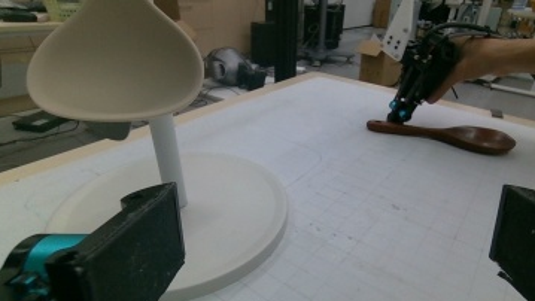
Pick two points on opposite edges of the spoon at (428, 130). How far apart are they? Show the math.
Real size ≈ 20.9 cm
Edge pixels: (369, 121), (514, 145)
Size in pixels = √((514 - 369)² + (145 - 121)²) = 147 px
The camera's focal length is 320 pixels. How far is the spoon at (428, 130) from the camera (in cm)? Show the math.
Distance = focal length × real size / size in pixels = 320 × 20.9 / 147 = 45.5 cm
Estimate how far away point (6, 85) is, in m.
1.47
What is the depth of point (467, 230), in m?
0.31
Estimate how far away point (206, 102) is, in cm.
234.3
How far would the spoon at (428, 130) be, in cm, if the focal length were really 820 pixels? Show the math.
Distance = focal length × real size / size in pixels = 820 × 20.9 / 147 = 116.6 cm
